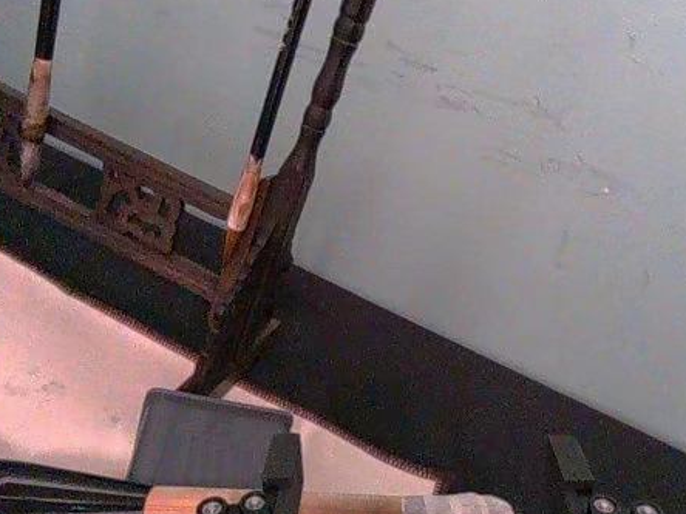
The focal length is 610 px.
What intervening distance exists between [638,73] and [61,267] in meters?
0.379

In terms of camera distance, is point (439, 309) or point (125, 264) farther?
point (439, 309)

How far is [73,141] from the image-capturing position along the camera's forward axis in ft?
1.069

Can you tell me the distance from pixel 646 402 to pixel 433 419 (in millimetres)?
179

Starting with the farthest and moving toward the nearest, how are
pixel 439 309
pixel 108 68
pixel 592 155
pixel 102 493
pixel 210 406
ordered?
pixel 108 68
pixel 439 309
pixel 592 155
pixel 210 406
pixel 102 493

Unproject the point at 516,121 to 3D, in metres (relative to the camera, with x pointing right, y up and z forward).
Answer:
(0.117, 0.091, 0.400)

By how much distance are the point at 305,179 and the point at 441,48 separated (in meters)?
0.176

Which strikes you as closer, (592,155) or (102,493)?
(102,493)

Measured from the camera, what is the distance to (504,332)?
454mm

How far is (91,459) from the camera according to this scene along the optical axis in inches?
10.94

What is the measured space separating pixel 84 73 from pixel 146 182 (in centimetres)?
24.1

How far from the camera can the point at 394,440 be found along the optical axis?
0.350 meters

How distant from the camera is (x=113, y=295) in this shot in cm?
38.3

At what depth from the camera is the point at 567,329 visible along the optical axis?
1.434ft

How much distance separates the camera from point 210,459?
24.0 cm

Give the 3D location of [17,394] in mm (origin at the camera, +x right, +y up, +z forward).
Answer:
(-151, -64, 296)

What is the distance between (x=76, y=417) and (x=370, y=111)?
0.268 meters

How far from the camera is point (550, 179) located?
0.405 m

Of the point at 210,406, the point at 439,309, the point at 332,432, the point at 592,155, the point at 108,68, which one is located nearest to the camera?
the point at 210,406

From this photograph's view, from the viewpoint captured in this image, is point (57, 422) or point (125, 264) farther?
point (125, 264)

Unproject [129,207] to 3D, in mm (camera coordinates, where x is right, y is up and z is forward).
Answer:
(-111, 26, 329)

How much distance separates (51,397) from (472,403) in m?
0.250

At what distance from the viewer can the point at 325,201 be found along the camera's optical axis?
470 mm
